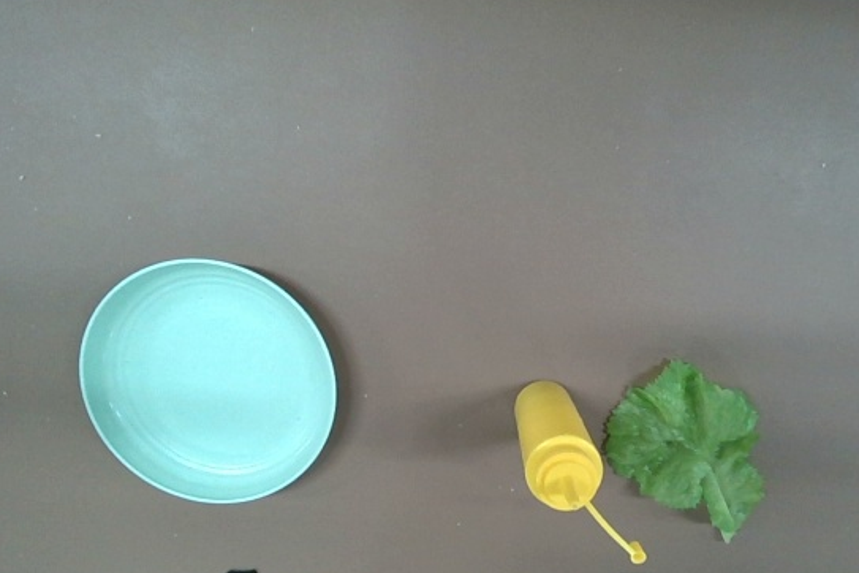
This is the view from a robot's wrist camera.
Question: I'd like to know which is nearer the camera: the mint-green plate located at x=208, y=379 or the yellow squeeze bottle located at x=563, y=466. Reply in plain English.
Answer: the yellow squeeze bottle

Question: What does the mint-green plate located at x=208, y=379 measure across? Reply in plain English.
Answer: About 198 millimetres.

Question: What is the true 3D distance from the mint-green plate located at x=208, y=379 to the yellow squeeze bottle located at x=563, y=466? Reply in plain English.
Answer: Approximately 303 millimetres.

